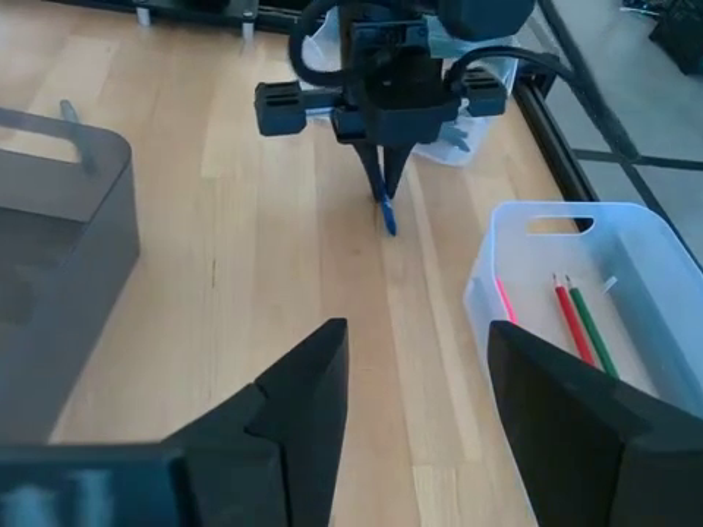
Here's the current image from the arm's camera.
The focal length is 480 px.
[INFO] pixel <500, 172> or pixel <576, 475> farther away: pixel <500, 172>
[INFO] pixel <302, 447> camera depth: 68 mm
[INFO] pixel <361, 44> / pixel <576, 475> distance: 280 mm
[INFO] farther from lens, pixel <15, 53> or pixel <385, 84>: pixel <15, 53>
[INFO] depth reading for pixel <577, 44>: 2641 mm
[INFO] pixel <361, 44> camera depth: 293 mm
